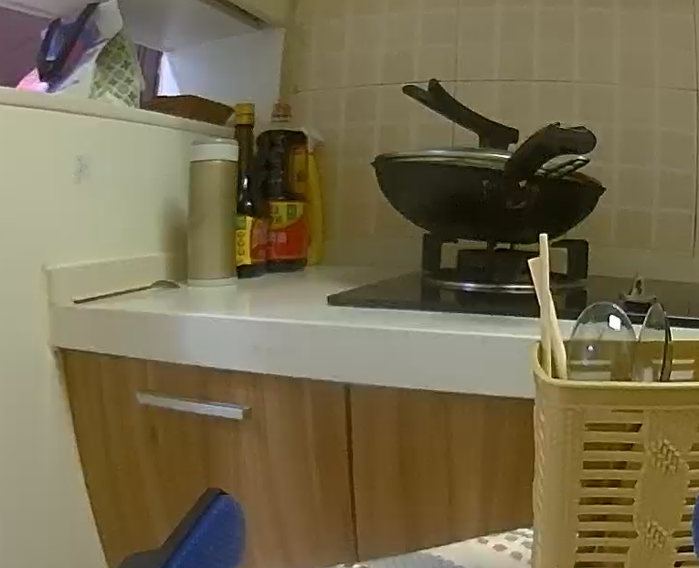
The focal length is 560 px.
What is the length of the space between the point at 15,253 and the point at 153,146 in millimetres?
287

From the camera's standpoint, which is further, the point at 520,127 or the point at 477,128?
the point at 520,127

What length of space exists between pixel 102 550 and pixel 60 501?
11.4 centimetres

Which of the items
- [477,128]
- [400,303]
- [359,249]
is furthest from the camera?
[359,249]

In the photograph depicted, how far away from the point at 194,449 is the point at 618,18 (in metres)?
0.97

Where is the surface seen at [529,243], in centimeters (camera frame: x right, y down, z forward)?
(22.4, -5.3, 67.9)

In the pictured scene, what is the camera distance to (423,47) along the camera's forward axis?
101.5 centimetres

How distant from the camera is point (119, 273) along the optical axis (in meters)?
0.72

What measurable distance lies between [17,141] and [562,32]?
893 millimetres

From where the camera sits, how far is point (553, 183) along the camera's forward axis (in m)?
0.59

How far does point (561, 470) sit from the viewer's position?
20.0 cm

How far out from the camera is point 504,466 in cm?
44.0

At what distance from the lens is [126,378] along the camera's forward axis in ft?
1.96

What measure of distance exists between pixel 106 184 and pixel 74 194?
0.06m

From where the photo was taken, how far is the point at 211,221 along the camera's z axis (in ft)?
2.51

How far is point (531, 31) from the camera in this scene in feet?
3.06

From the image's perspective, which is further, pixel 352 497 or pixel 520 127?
pixel 520 127

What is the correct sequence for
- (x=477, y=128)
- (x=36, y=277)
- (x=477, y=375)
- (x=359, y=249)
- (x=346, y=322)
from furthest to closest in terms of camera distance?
(x=359, y=249)
(x=477, y=128)
(x=36, y=277)
(x=346, y=322)
(x=477, y=375)

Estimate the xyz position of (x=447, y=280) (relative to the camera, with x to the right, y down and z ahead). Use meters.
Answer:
(0.121, -0.004, 0.689)

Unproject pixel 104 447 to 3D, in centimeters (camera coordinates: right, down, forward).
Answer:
(-31.4, 19.2, 63.6)

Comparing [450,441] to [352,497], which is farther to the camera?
[352,497]

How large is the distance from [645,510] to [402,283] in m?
0.54

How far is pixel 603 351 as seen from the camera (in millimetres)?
245
